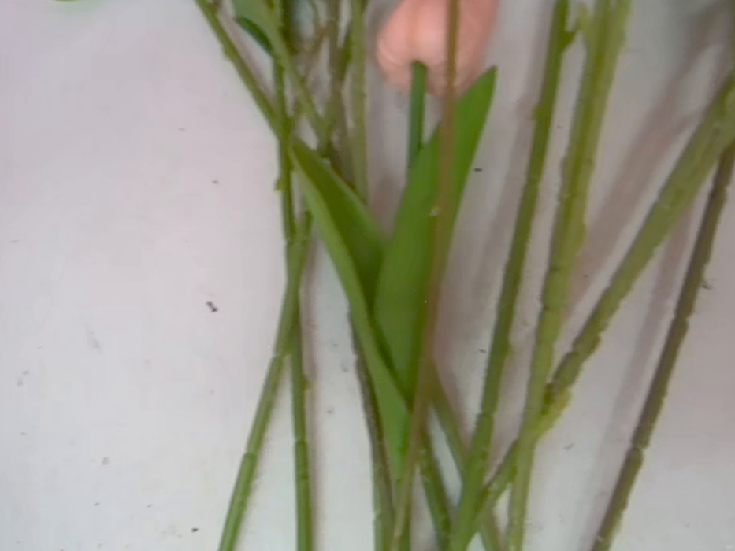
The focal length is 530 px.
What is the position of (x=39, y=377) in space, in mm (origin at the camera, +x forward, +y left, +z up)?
(232, 155, -45)

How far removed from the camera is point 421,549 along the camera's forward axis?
6.76 inches

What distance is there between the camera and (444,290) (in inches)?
7.30

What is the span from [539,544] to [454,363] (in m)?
0.057

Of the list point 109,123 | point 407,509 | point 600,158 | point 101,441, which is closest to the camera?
point 407,509

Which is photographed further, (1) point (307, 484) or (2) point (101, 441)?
(2) point (101, 441)

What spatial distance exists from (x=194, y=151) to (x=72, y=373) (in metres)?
0.110

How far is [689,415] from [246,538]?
0.150 m

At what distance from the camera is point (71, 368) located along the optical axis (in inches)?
8.94

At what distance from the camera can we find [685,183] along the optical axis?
160 millimetres

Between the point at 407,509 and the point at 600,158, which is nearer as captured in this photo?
the point at 407,509

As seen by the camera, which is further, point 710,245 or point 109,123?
point 109,123

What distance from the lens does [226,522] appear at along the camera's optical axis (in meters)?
0.191

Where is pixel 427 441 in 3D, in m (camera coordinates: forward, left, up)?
(0.176, -0.019, -0.052)

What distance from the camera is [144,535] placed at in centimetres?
20.3

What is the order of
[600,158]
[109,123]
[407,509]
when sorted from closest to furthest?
[407,509], [600,158], [109,123]

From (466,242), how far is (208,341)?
10.7cm

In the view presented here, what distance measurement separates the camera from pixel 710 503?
0.509 feet

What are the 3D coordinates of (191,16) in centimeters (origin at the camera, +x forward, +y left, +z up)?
(23.9, 8.2, 11.1)

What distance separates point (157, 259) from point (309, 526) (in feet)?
0.399

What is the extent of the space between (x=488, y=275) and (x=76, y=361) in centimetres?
18.2

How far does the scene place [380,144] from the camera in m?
0.201

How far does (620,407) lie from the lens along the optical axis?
0.541 feet
